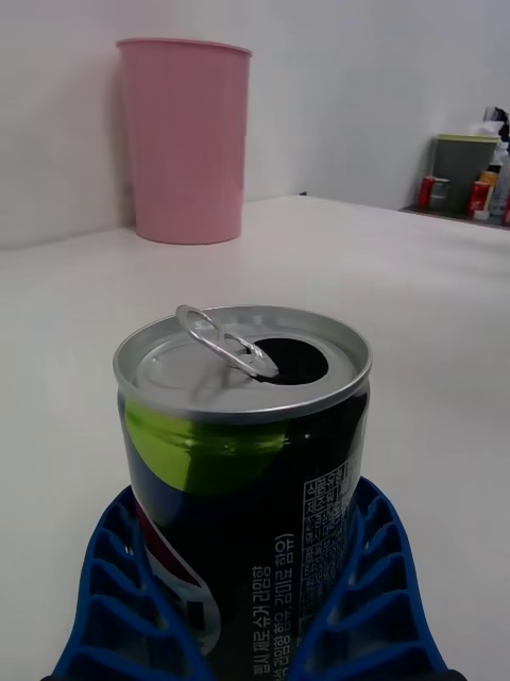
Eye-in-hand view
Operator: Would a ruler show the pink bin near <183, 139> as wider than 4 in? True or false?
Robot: True.
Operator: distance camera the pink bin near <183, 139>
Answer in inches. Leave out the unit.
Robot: 19.5
